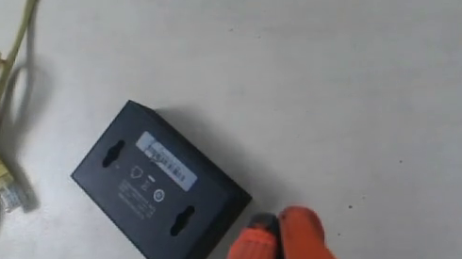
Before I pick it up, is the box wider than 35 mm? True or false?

True

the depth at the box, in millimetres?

236

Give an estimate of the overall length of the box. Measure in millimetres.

86

